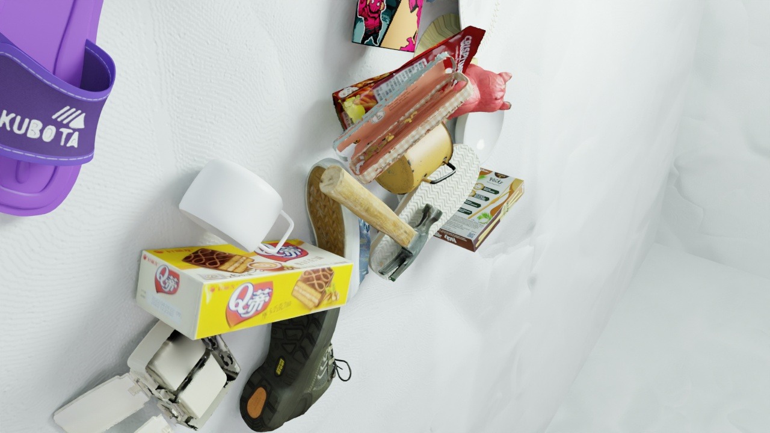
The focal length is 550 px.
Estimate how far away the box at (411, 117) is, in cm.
67.6
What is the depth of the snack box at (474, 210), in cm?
105.3
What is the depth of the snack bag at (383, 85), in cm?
73.5
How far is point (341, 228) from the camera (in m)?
0.733
